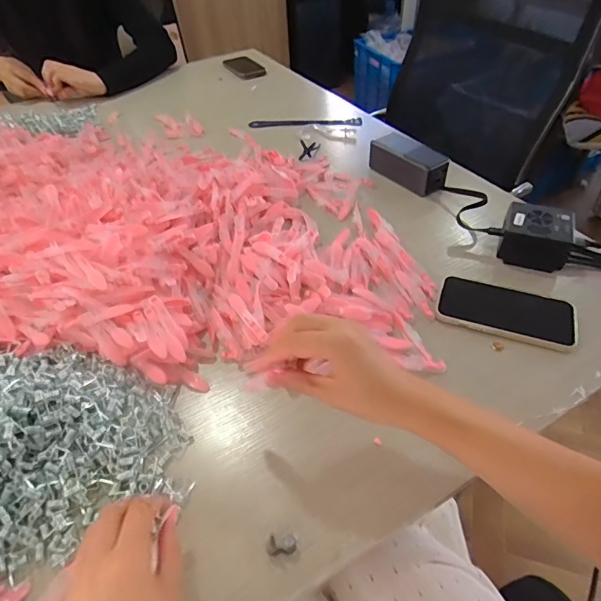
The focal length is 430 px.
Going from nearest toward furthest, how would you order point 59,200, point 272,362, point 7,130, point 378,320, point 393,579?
point 272,362 → point 393,579 → point 378,320 → point 59,200 → point 7,130

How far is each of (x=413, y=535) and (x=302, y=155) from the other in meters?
0.59

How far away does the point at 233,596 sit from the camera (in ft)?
1.07

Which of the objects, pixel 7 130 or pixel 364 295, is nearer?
pixel 364 295

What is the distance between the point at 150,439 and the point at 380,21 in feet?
8.38

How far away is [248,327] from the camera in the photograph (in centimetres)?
46.6

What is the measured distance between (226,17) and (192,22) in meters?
0.17

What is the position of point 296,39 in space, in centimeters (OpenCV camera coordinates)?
(-2.2, -144.4, 238.7)

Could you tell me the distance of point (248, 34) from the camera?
226.8 cm

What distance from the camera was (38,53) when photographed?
1109 mm

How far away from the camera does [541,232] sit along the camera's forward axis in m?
0.51

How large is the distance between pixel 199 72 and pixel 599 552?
1137 millimetres

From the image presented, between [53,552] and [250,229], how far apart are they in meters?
0.42

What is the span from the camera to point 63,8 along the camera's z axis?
103.1 cm

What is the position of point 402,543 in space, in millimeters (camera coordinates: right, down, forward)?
(92, 219, 388)

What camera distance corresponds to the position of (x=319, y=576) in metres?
0.33

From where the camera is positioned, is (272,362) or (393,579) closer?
(272,362)

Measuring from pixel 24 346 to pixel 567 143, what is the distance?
5.180ft

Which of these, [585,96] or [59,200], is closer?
[59,200]

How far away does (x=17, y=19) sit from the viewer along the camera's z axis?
105.1 centimetres

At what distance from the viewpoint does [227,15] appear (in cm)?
217.6

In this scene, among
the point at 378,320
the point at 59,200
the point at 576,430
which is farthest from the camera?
the point at 576,430

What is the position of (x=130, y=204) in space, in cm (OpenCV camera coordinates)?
(-22.4, -12.7, 57.1)
